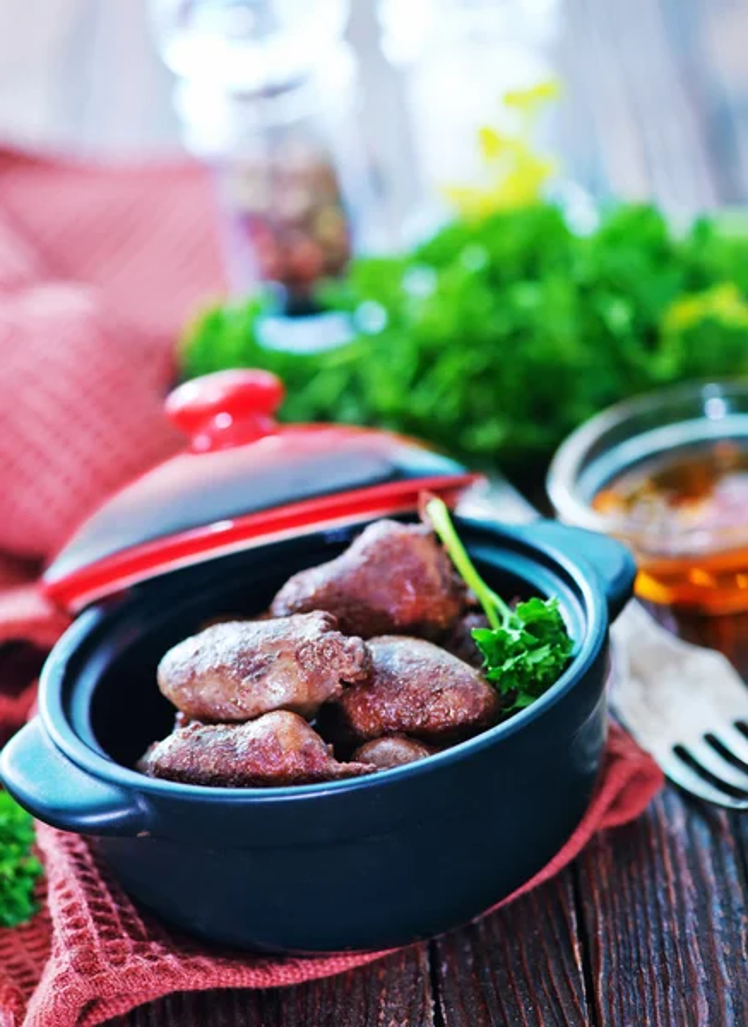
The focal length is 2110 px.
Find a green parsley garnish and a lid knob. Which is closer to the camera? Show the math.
Green parsley garnish: at (510, 630), depth ≈ 47.9 cm
Lid knob: at (226, 408), depth ≈ 56.0 cm
Comparison: 47.9 < 56.0
Closer to the camera: green parsley garnish
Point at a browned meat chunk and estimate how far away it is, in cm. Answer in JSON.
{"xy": [247, 755], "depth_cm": 45.3}
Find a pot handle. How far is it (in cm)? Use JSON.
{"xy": [594, 557], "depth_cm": 50.4}
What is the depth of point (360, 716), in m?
0.47
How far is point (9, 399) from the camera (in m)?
0.66
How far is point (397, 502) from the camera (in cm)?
53.9
